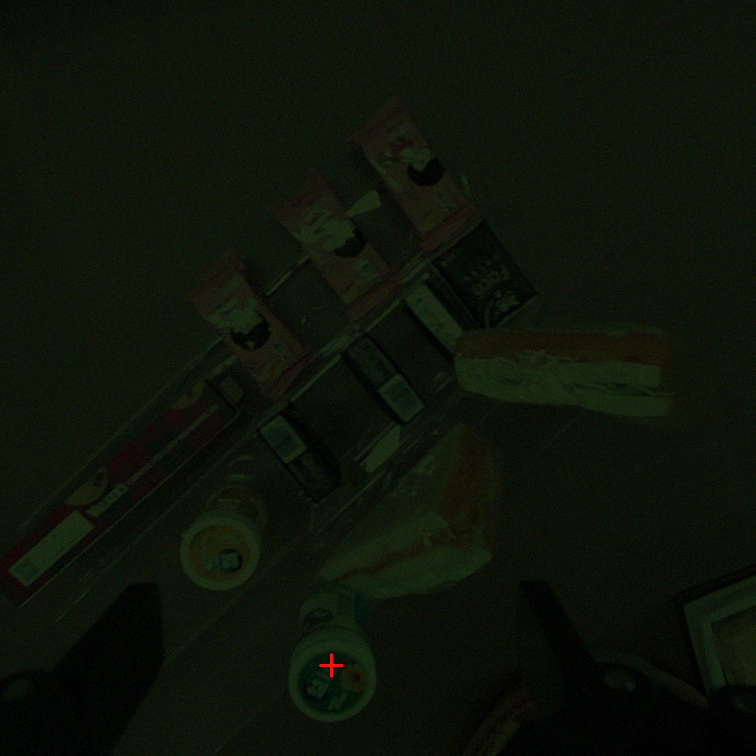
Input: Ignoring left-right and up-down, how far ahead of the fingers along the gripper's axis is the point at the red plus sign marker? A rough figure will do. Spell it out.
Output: twenty centimetres
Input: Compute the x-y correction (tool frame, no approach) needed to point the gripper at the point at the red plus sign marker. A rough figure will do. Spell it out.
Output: left: two centimetres and down: fifteen centimetres
